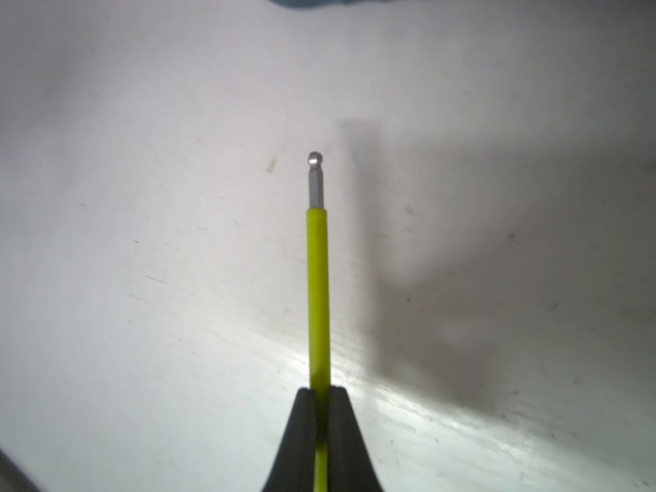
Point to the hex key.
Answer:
(317,289)

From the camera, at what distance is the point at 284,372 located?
137 mm

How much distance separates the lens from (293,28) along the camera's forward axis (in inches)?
4.94

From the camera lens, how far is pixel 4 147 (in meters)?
0.22

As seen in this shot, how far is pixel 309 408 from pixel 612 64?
13.6 centimetres

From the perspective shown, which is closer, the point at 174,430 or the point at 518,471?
the point at 518,471

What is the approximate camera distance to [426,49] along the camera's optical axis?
10.7 centimetres

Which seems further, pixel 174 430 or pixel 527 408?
pixel 174 430

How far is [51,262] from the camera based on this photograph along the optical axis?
0.676ft

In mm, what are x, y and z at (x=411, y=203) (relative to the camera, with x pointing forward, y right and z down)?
(111, 33, -16)

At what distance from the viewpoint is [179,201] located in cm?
15.4

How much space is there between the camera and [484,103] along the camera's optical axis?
0.10 metres

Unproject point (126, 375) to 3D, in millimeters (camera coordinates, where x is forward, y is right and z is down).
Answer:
(180, -135, 81)

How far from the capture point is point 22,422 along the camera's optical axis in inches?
9.23

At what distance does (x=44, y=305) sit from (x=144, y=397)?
0.12 meters

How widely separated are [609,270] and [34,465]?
409mm

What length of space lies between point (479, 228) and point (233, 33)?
5.66 inches
